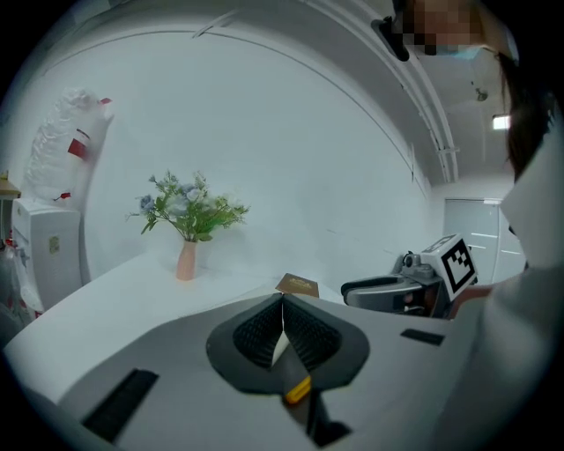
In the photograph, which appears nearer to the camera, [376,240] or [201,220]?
[201,220]

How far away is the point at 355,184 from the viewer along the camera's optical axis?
79.6 cm

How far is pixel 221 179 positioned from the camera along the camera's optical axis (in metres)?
0.515

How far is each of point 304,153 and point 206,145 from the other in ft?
1.553

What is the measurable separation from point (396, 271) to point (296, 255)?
1288 millimetres

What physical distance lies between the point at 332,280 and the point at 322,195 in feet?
1.734

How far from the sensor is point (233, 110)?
0.496 meters

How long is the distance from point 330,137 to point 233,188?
2.128 ft

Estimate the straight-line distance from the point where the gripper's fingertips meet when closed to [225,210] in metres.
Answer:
0.324

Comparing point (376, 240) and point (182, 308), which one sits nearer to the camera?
point (182, 308)

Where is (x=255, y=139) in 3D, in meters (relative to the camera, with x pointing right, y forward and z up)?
(-0.125, 0.549, 0.402)

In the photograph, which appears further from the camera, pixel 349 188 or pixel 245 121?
pixel 349 188

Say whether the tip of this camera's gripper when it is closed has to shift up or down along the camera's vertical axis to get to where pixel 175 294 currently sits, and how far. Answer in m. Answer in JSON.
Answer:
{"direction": "down", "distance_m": 0.136}

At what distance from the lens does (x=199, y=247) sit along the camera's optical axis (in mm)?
501

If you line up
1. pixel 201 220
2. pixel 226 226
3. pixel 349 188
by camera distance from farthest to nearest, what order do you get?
pixel 349 188 > pixel 226 226 > pixel 201 220

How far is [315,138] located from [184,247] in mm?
812

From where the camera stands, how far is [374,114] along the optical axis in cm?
89.8

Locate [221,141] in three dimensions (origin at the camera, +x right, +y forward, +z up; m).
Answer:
(-0.265, 0.497, 0.371)

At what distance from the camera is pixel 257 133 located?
0.549 meters

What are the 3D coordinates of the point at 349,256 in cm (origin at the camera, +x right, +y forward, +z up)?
(44.6, 81.6, -20.5)

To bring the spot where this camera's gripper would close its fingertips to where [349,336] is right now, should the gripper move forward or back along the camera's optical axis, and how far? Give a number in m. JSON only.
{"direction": "back", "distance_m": 0.064}

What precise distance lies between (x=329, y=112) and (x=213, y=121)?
71.3 cm

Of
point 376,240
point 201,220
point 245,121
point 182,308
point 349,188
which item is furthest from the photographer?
point 376,240

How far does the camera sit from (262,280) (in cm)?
58.2

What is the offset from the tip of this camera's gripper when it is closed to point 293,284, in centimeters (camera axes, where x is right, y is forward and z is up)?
(3.6, 39.4, -18.3)

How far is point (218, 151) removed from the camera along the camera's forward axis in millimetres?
498

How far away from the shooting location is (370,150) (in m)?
0.854
